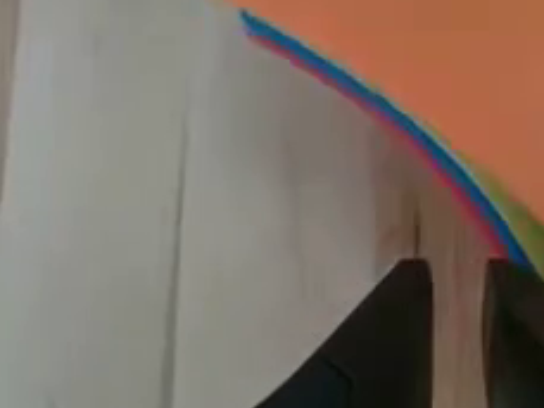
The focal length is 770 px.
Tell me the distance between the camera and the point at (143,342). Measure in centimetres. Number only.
18.1
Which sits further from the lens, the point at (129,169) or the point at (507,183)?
point at (129,169)
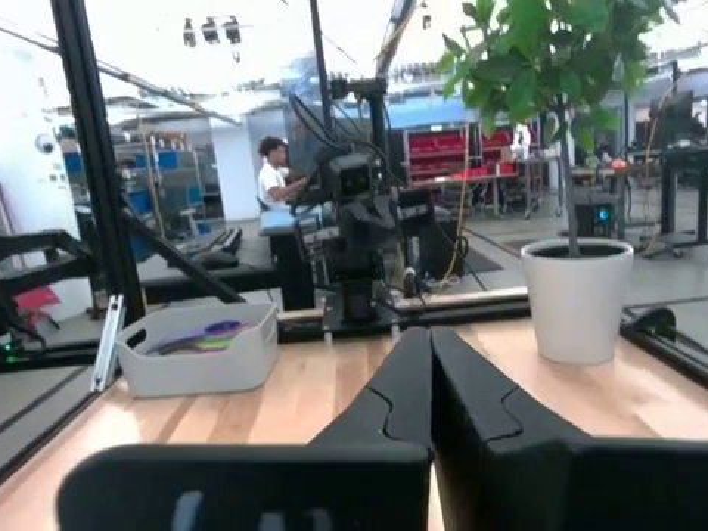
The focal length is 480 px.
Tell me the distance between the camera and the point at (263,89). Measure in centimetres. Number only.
514.6
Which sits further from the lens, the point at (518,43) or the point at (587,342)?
point at (587,342)
